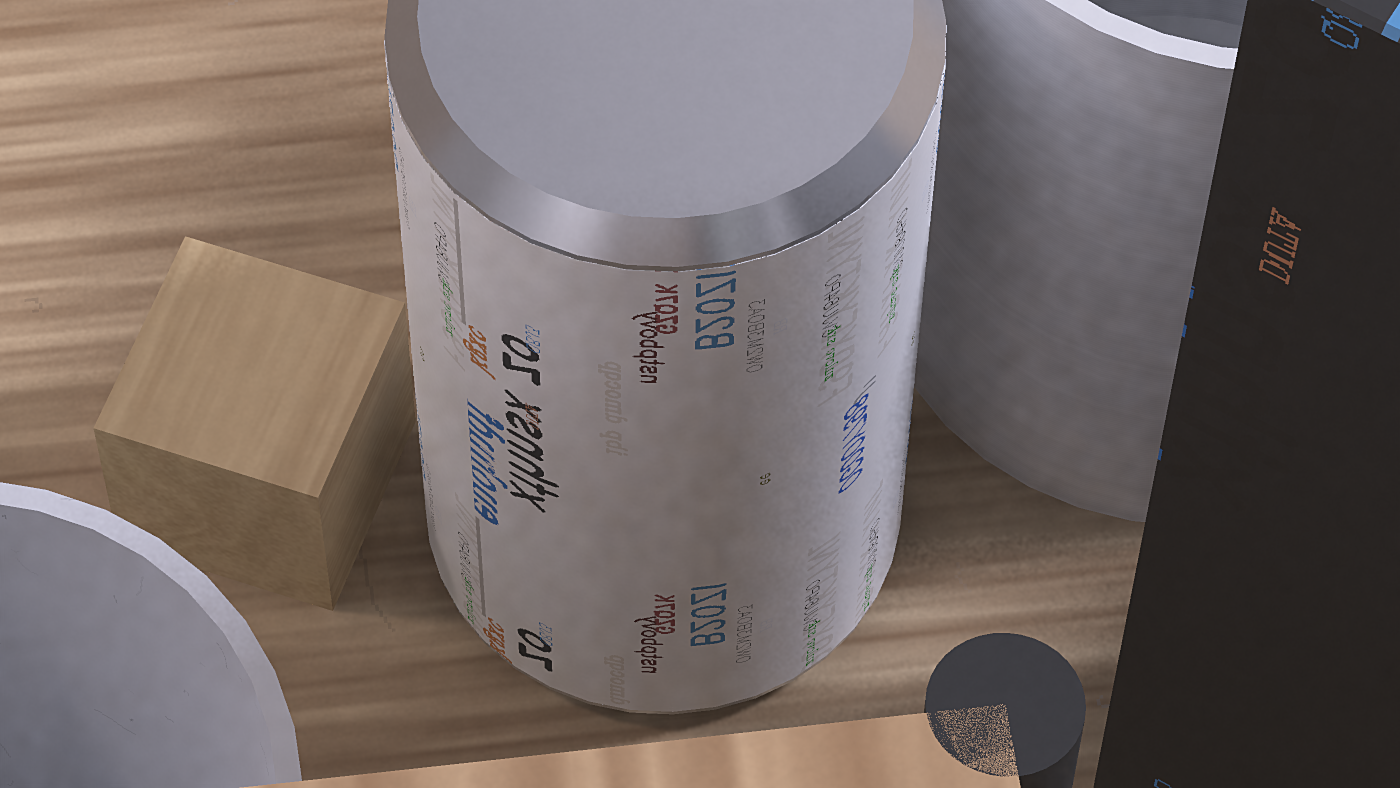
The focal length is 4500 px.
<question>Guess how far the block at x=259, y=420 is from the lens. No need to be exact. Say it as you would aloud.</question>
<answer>sixty centimetres</answer>
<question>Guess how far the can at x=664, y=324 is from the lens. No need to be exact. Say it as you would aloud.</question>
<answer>fifty-two centimetres</answer>
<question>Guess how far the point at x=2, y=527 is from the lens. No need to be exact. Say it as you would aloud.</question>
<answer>fifty-five centimetres</answer>
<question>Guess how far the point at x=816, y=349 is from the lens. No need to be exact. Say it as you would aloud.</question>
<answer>fifty-four centimetres</answer>
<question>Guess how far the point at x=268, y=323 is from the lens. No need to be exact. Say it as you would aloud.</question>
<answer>sixty-one centimetres</answer>
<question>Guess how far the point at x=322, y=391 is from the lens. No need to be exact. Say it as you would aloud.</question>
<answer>sixty centimetres</answer>
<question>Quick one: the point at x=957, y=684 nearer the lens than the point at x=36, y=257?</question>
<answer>yes</answer>
